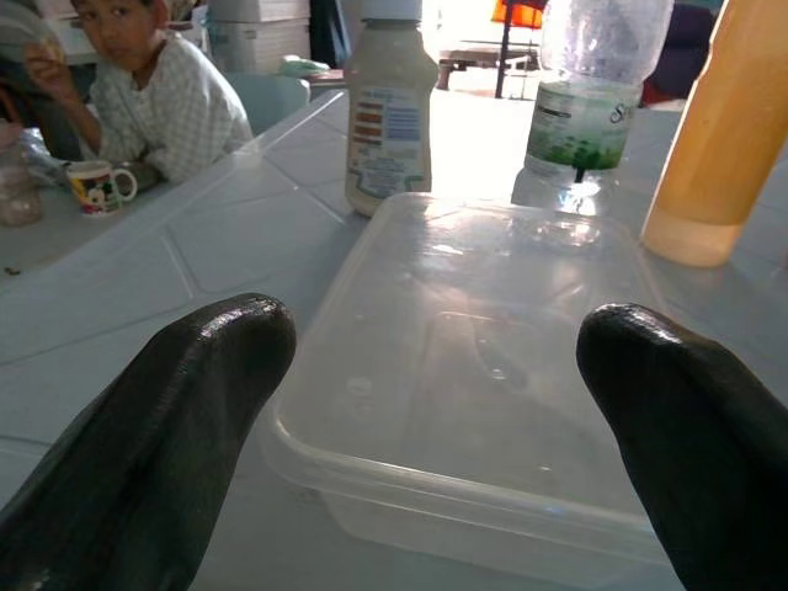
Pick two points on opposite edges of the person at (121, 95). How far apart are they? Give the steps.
True span ≈ 30.1 cm
Endpoints: (74, 125), (196, 48)
Span in pixels = √((196 - 74)² + (125 - 48)²) = 144 px
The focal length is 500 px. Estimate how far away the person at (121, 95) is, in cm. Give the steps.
Distance = focal length × true span / span in pixels = 500 × 30.1 / 144 = 104.5 cm
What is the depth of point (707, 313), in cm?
26.6
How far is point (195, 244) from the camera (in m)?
0.300
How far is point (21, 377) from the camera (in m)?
0.196
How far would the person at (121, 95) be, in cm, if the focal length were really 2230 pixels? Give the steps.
Distance = focal length × true span / span in pixels = 2230 × 30.1 / 144 = 466.1 cm
